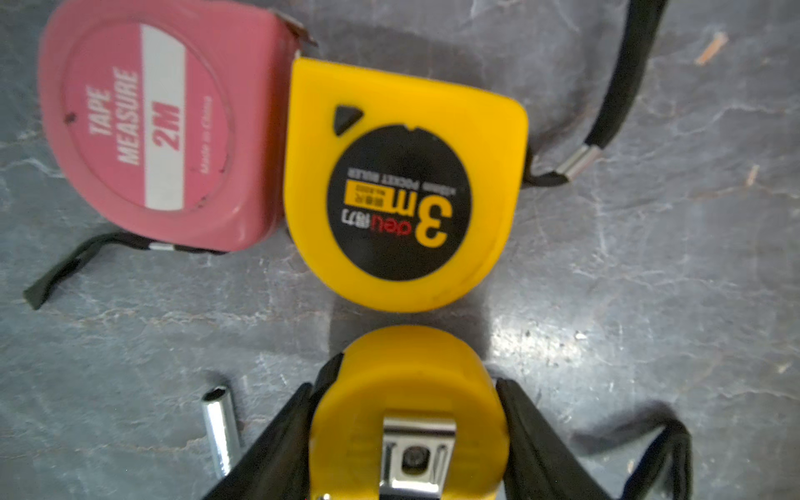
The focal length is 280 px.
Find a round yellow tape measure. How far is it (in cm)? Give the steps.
Position in the image: (406, 150)
Edges: (285, 174), (513, 213)
Apparent size = √((513 - 285)² + (213 - 174)²) = 231 px
Physical size ≈ 5.5 cm
Depth = focal length × physical size / apparent size = 280 × 5.5 / 231 = 6.7 cm
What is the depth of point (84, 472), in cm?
13.0
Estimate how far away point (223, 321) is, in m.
0.107
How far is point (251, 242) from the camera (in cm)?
8.1
